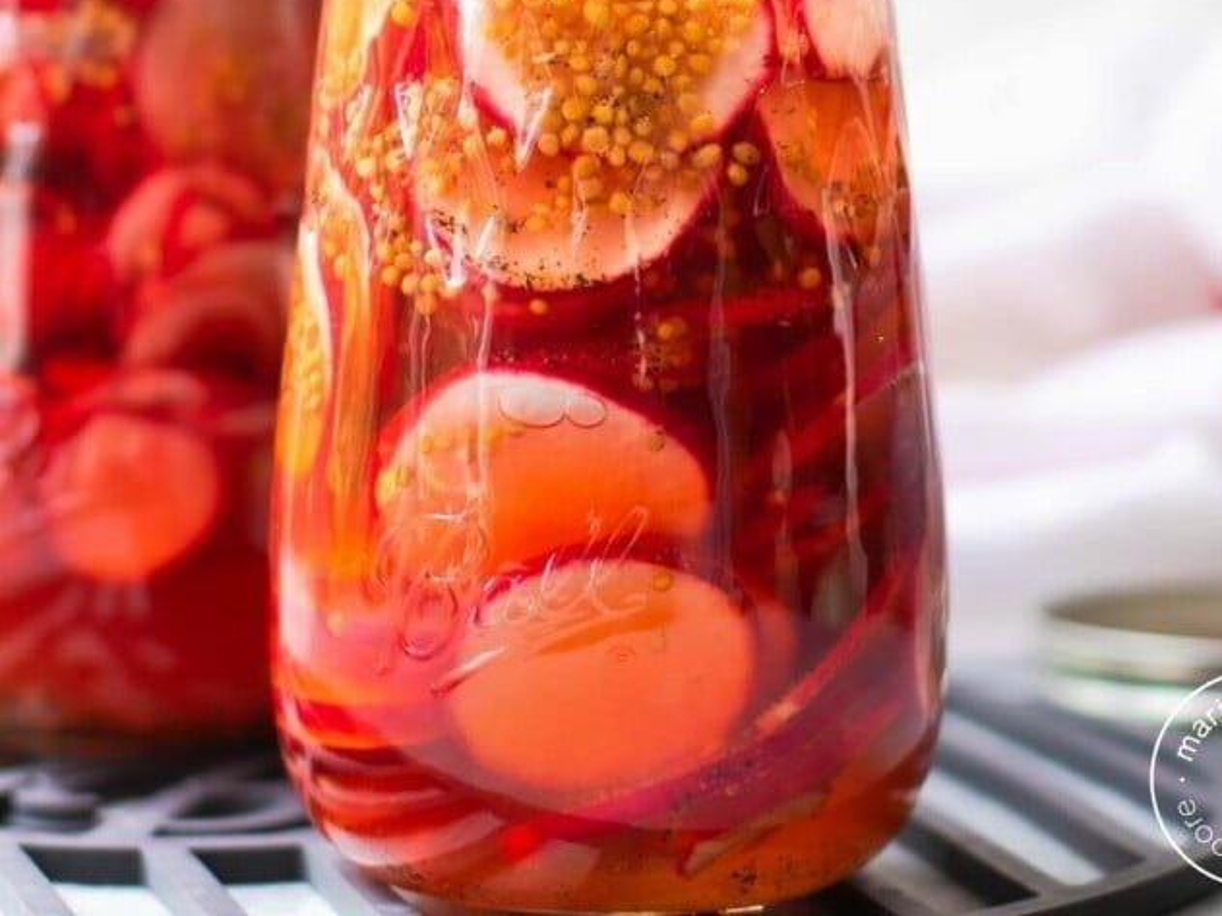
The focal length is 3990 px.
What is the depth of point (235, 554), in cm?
57.8
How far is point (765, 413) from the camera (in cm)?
49.2
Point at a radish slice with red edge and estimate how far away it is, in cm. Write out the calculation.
Position in the image: (531, 475)
Edges: (376, 487), (702, 471)
Size in pixels = √((702 − 376)² + (487 − 471)²) = 326 px
Real size ≈ 4.0 cm
Depth = focal length × real size / size in pixels = 3990 × 4.0 / 326 = 49.0 cm
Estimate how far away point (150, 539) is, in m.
0.573
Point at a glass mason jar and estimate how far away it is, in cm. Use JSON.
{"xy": [607, 349], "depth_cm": 48.8}
